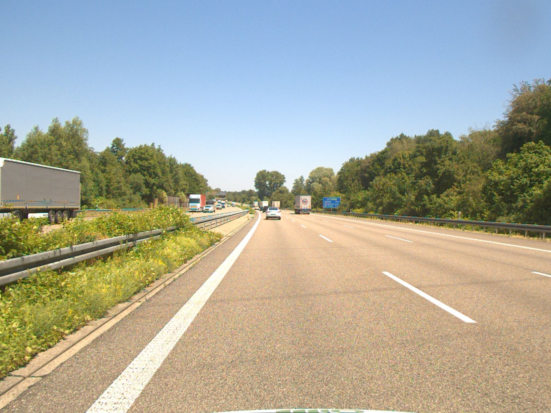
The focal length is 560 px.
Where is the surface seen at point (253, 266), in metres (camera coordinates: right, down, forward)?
(-0.54, 1.46, 14.20)

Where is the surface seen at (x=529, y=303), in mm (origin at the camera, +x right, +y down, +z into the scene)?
(4102, 1489, 8888)

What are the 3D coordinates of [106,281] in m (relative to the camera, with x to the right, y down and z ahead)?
(-2.71, 1.14, 9.01)

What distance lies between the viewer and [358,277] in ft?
40.1

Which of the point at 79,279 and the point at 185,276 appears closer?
the point at 79,279

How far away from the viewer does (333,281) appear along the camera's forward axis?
11.5 m

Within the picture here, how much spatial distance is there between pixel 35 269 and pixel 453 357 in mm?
5756

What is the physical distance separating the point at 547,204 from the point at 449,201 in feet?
65.0

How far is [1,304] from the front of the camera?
6.47 metres

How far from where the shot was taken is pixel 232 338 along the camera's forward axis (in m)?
6.48

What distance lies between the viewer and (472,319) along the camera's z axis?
24.8 feet

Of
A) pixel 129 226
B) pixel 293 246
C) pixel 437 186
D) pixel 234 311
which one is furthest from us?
pixel 437 186

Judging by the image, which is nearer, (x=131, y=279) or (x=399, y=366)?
(x=399, y=366)

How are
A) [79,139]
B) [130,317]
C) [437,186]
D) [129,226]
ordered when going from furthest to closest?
[79,139] → [437,186] → [129,226] → [130,317]

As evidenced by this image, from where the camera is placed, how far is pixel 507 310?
8.21 m

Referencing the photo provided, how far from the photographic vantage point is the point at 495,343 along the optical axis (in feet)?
20.5

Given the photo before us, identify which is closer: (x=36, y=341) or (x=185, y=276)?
(x=36, y=341)

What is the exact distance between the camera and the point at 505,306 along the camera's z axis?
8570 mm

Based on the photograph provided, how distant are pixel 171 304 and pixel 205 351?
2978 millimetres

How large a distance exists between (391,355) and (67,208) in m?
41.0

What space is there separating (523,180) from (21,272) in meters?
36.5

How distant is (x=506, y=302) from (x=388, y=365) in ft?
14.4

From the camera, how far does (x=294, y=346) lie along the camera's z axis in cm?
615
